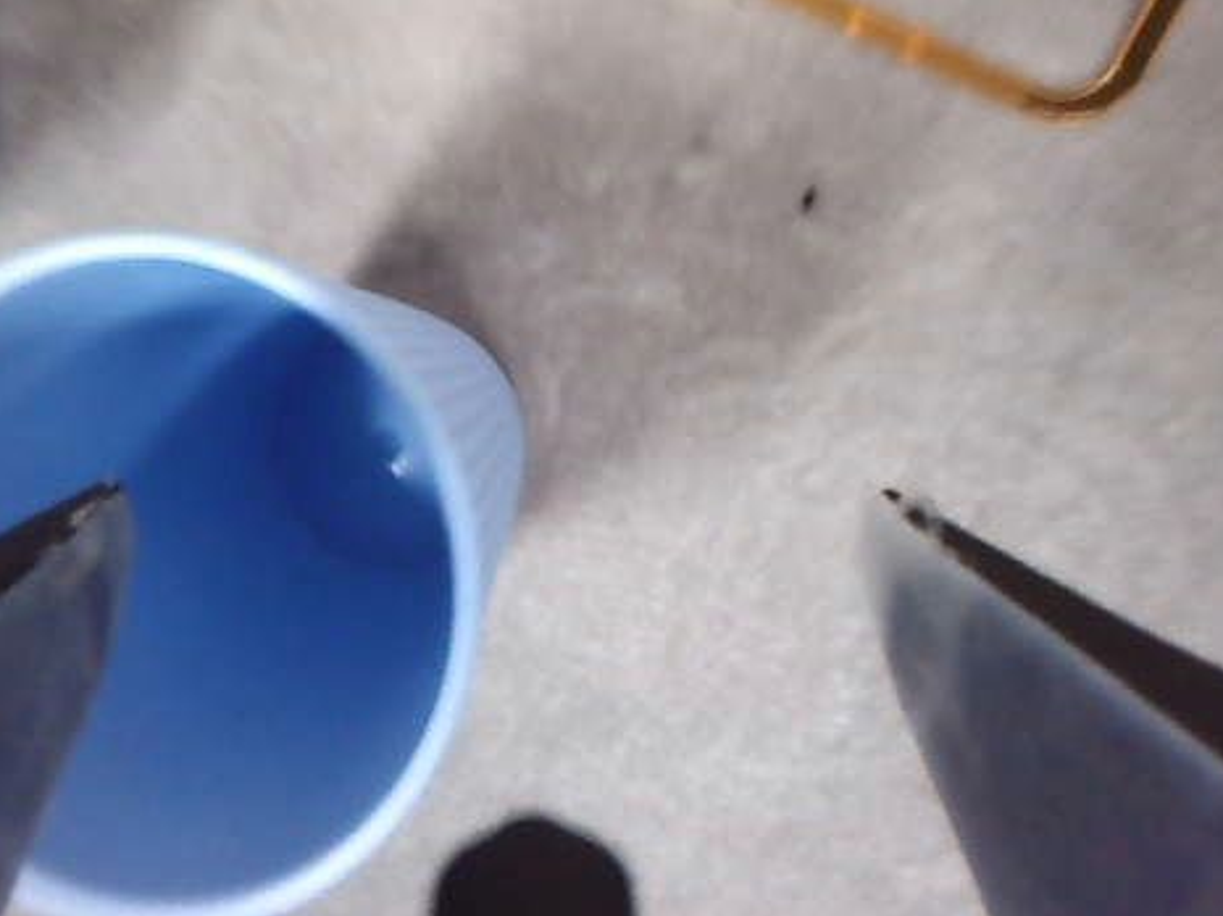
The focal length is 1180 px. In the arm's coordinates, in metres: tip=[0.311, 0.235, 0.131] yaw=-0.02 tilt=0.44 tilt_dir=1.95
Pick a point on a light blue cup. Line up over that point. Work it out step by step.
Light blue cup: pixel (314, 440)
Spot straight below the gripper: (624, 453)
Offset right in the image ≈ -0.064 m
Offset up in the image ≈ 0.001 m
Image right, in the arm's axes = (cos(yaw), sin(yaw)) = (cos(-0.02), sin(-0.02)) = (1.000, -0.020)
Image up, in the arm's axes = (-sin(yaw), cos(yaw)) = (0.020, 1.000)
Move = offset right · image right + offset up · image up = -0.064 · (1.000, -0.020) + 0.001 · (0.020, 1.000) = (-0.064, 0.002) m
New position = tip + move = (0.311, 0.235) + (-0.064, 0.002) = (0.247, 0.237) m
Length of the move = √((-0.064)² + 0.002²) = 0.064 m
Lined up before the move (within 0.02 m)? 0.064 ≥ 0.02, so no
